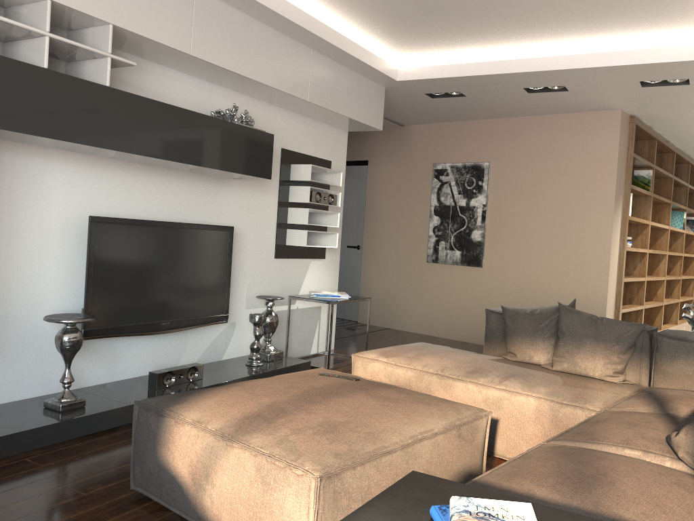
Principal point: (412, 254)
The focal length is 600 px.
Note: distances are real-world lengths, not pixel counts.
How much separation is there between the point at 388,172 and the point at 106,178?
14.0ft

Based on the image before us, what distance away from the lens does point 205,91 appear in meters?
4.13

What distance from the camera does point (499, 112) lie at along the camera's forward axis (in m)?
6.24

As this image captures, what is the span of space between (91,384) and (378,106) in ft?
10.7

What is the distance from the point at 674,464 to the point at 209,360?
11.0 feet

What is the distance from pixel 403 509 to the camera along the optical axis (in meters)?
1.17

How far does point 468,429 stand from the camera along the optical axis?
244 cm

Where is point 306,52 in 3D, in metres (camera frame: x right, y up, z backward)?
(-0.79, 1.52, -4.48)

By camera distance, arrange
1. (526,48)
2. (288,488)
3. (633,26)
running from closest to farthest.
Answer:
(288,488)
(633,26)
(526,48)

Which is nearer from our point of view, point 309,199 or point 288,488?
point 288,488

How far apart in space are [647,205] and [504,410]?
4.59m

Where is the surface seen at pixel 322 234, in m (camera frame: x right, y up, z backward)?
(-0.81, 0.18, -5.37)

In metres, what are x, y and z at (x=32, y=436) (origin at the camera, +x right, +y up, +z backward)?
(-1.75, -0.84, -2.75)

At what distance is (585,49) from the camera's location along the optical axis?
15.3 feet

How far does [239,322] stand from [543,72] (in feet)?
10.1

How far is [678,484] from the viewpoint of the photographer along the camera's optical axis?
1.73 m

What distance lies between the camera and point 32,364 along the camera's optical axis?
3.20 meters

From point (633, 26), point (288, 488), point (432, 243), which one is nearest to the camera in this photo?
point (288, 488)

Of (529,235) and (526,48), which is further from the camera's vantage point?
(529,235)

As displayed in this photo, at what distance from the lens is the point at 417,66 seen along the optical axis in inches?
210

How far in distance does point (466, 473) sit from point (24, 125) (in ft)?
8.16

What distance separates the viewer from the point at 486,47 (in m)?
4.81

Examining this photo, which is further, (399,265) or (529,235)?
(399,265)
